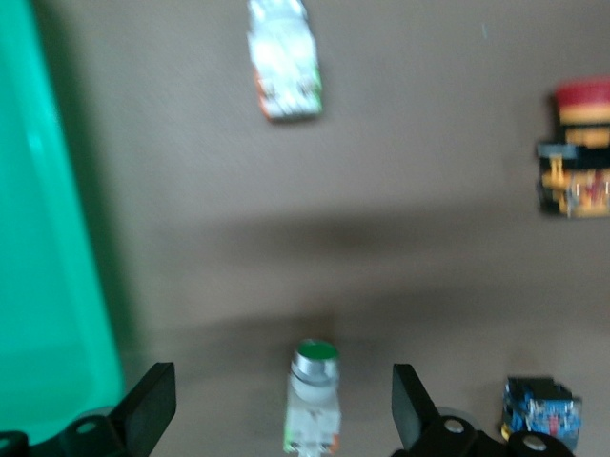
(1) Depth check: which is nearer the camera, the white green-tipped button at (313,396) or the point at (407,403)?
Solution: point at (407,403)
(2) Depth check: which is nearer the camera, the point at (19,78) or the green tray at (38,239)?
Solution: point at (19,78)
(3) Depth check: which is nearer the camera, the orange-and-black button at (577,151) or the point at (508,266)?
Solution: orange-and-black button at (577,151)
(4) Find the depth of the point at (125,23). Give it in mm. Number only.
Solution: 201
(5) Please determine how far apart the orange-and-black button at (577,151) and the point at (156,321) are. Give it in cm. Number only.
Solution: 26.9
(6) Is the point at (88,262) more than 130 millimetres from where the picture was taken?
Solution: Yes.
